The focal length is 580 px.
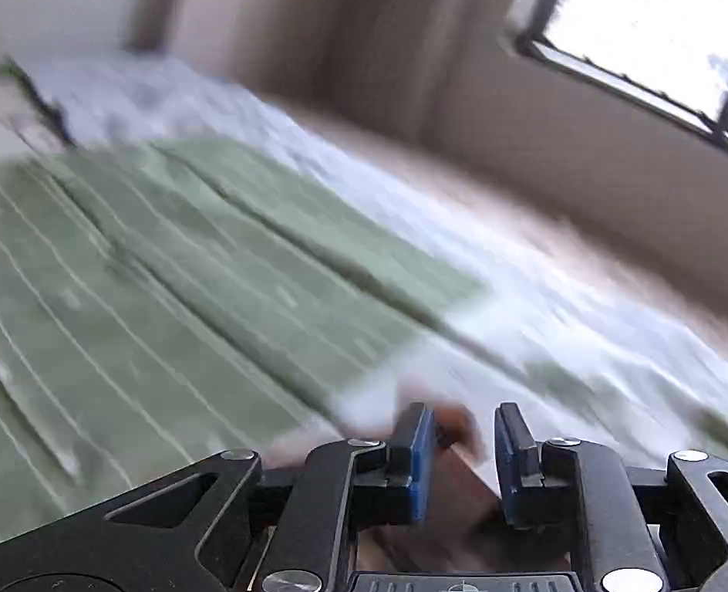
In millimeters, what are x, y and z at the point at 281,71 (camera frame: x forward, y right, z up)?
(1771, -288, 722)

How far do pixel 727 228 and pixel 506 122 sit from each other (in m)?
0.746

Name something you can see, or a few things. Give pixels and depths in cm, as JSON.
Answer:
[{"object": "green striped cover", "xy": [97, 270], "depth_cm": 50.8}]

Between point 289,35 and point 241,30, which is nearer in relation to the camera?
point 241,30

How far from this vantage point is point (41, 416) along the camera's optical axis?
13.89 inches

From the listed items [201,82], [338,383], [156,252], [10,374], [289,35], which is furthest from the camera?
[289,35]

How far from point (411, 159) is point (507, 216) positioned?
0.351 meters

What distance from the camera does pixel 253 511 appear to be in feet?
0.285

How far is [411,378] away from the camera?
0.511 meters

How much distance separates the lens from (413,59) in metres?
1.710

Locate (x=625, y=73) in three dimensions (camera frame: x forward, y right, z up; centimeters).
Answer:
(149.8, 76.2, 66.7)

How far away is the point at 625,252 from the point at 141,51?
1.397 meters

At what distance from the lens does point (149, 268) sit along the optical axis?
53.7cm

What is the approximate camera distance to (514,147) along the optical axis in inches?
66.62

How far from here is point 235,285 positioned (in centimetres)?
55.7

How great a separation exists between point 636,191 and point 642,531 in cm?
166.1

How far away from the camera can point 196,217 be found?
64.3 centimetres

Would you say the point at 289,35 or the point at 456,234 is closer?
the point at 456,234
